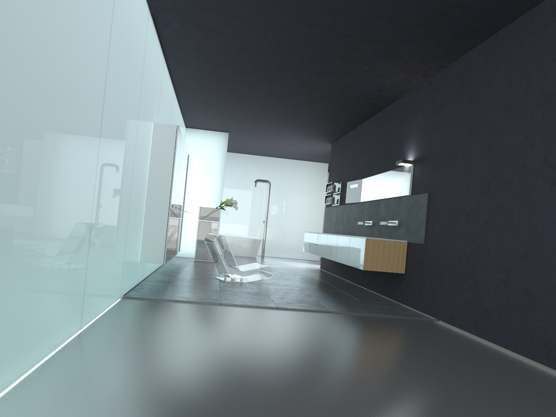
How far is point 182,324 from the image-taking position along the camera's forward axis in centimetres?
506

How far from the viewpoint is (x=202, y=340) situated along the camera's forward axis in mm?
4467

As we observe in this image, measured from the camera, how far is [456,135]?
682 cm

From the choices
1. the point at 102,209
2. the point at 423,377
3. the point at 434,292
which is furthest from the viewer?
the point at 434,292

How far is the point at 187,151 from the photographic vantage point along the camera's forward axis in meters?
10.0

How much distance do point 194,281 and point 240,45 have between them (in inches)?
161

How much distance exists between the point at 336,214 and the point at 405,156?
15.1 feet

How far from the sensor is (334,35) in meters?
6.59

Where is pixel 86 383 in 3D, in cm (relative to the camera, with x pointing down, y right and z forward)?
(105, -122, 307)

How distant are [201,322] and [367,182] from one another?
249 inches

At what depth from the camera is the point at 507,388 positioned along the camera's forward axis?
12.6ft

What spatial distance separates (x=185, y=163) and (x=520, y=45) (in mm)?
6572

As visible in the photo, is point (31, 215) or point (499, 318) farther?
point (499, 318)

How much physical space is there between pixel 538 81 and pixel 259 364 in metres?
4.15

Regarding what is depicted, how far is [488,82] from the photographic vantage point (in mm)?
6129

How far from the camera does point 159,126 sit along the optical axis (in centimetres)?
761

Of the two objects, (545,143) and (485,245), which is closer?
(545,143)

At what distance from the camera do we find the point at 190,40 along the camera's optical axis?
726cm

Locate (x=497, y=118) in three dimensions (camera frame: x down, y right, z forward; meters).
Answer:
(-1.22, 2.67, 5.84)

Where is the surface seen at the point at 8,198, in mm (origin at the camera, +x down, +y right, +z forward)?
(-108, -1457, 2602)

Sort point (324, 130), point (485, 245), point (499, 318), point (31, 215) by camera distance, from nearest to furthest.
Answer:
1. point (31, 215)
2. point (499, 318)
3. point (485, 245)
4. point (324, 130)

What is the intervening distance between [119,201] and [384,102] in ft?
19.8

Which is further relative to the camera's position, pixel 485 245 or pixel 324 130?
pixel 324 130
